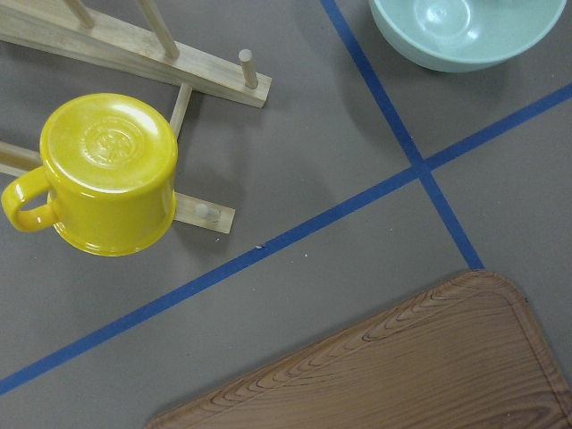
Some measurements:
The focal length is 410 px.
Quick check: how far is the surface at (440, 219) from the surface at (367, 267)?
65 mm.
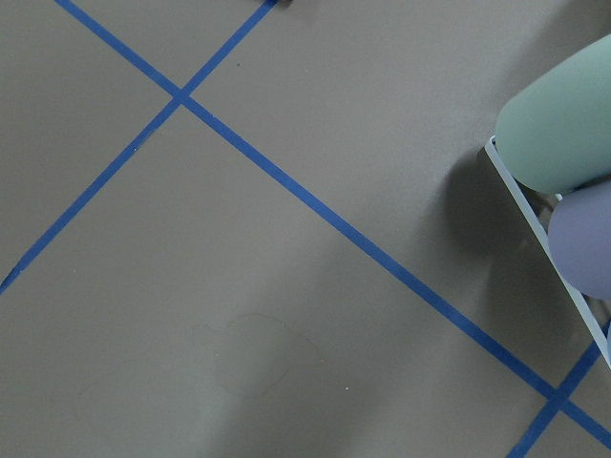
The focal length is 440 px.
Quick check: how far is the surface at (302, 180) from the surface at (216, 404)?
195 mm.
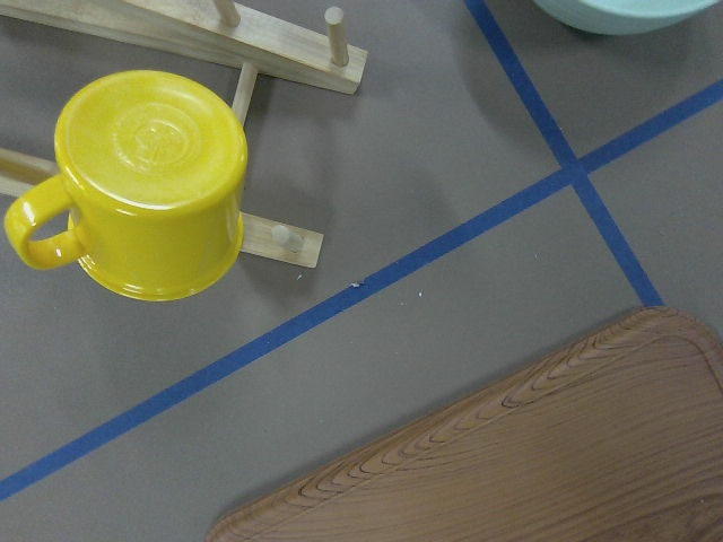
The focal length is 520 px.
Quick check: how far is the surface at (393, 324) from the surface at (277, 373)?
69 mm.
